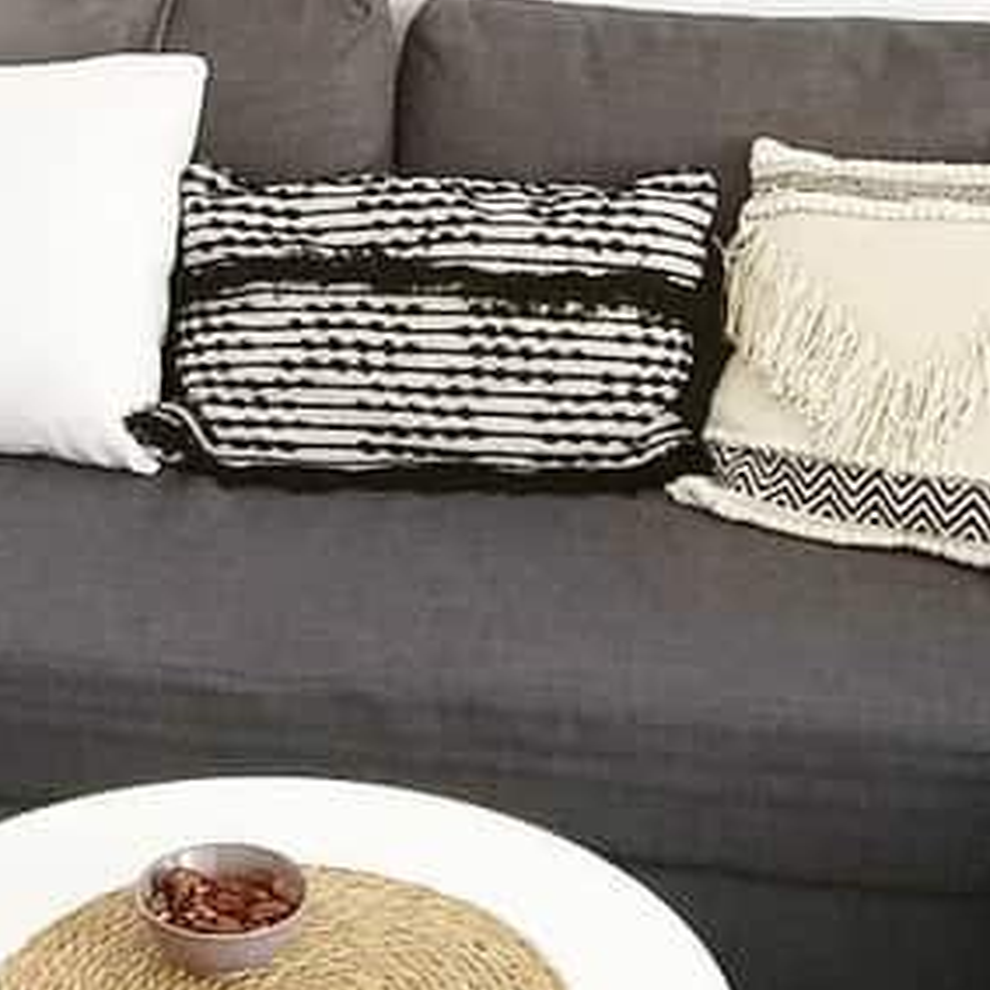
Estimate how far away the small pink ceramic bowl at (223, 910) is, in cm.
173.3
